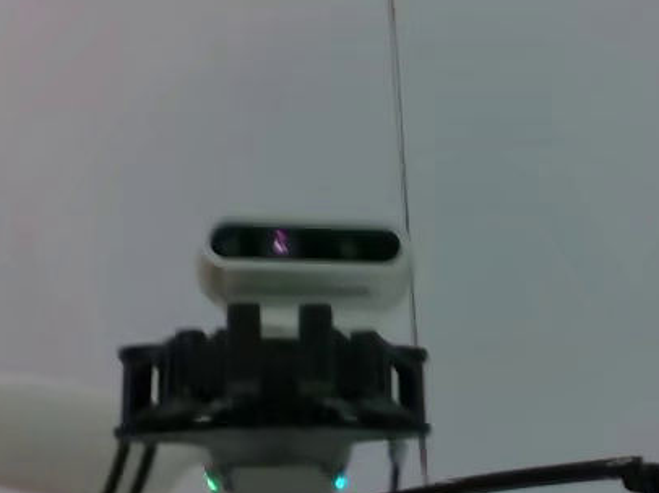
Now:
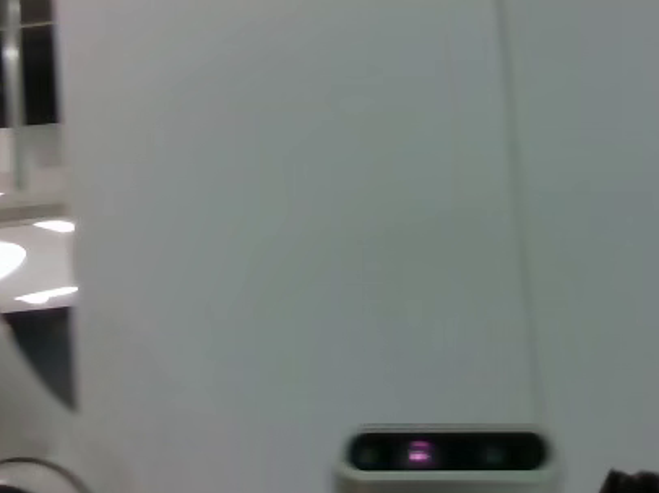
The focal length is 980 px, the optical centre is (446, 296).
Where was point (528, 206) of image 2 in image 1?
[404, 66]
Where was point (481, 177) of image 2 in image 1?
[358, 33]
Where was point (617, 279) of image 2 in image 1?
[489, 144]
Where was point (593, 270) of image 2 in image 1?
[466, 133]
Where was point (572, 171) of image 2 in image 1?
[449, 31]
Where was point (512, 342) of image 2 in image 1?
[385, 203]
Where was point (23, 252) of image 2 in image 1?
out of view
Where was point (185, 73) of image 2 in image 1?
out of view
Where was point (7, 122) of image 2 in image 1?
out of view
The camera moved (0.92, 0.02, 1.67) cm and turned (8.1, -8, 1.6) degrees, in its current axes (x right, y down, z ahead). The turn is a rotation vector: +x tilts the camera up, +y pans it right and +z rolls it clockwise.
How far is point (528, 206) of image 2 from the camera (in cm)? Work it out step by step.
In image 1: (404, 66)
Lens distortion: small
Corrected for the turn = (404, 66) rotated by (-8.1, 8, -1.6) degrees = (536, 207)
Disparity in x = 536 - 528 = 8 px, too small to triangulate
Estimated depth ≈ 83.5 cm
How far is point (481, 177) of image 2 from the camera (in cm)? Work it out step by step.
In image 1: (358, 33)
Lens distortion: small
Corrected for the turn = (358, 33) rotated by (-8.1, 8, -1.6) degrees = (491, 178)
Disparity in x = 491 - 481 = 10 px
Pixels from centre = 491 - 446 = 45 px
Depth = (focal length × move right - pixels from centre × move ahead) / disparity = (980 × 0.92 - 45 × 1.67) / 10 = (901.6 - 75.15) / 10 = 826.45 / 10 = 82.6 cm
